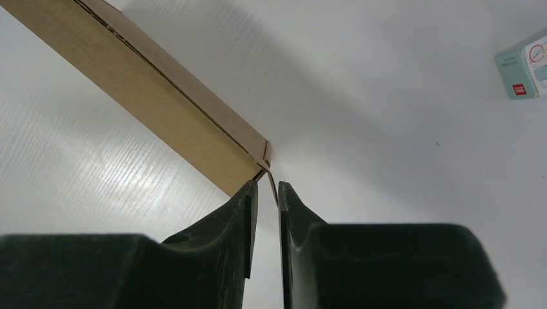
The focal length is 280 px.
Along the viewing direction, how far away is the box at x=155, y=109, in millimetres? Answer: 161 millimetres
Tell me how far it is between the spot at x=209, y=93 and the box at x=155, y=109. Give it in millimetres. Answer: 126 millimetres
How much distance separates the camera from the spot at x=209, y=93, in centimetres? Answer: 28.2 centimetres
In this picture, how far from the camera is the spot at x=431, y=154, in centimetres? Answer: 31.2 centimetres
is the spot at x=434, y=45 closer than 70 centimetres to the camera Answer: Yep
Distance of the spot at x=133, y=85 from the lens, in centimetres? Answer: 15.8 centimetres
